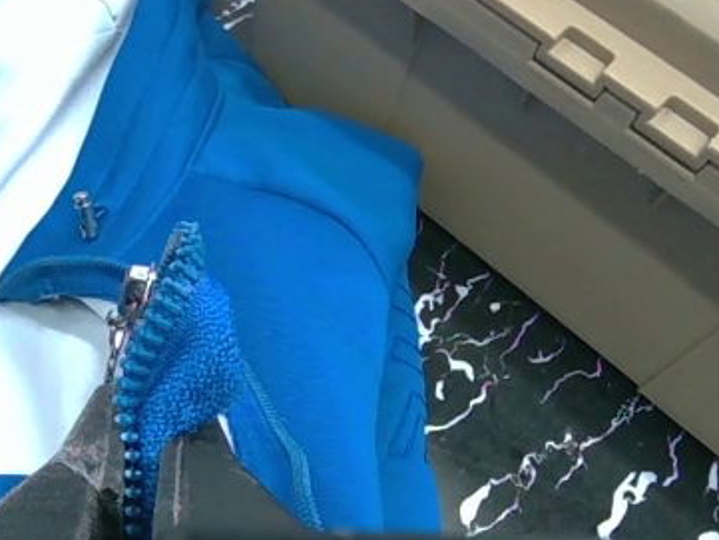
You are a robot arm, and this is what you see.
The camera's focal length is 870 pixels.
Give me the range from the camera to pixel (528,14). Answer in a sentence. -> In this image, the depth of pixel (528,14) is roughly 37.8 cm.
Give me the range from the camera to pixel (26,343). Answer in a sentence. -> In this image, the depth of pixel (26,343) is roughly 40.7 cm.
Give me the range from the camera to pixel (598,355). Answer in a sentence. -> In this image, the depth of pixel (598,355) is roughly 52.6 cm.
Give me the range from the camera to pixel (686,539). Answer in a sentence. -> In this image, the depth of pixel (686,539) is roughly 48.2 cm.
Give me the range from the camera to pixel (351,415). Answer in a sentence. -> In this image, the depth of pixel (351,415) is roughly 35.0 cm.
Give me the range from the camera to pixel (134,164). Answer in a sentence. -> In this image, the depth of pixel (134,164) is roughly 44.3 cm.
